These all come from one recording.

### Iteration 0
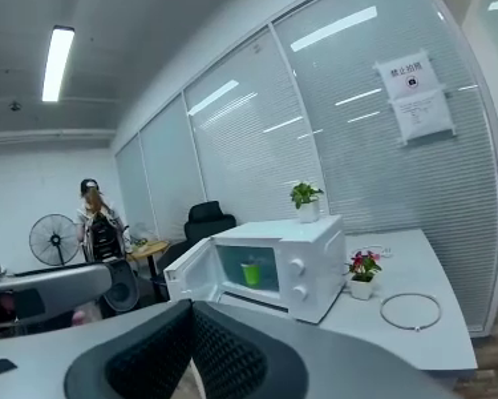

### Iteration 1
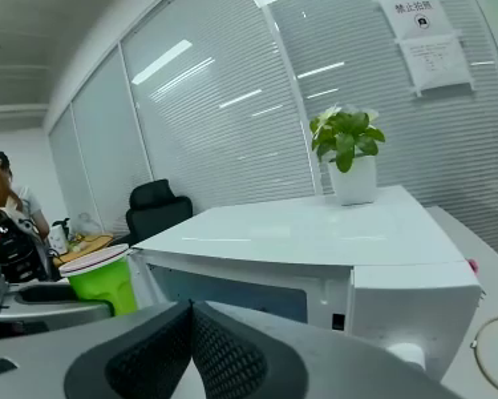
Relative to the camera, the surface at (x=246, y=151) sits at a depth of 1.16 m.
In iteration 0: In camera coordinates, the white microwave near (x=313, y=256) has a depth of 0.55 m.
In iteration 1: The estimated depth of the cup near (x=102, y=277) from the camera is 0.14 m.
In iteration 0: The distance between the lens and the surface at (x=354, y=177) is 1.33 m.
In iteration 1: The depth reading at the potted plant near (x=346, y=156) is 0.27 m.
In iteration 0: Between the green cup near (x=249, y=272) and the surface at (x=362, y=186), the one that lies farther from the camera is the surface at (x=362, y=186).
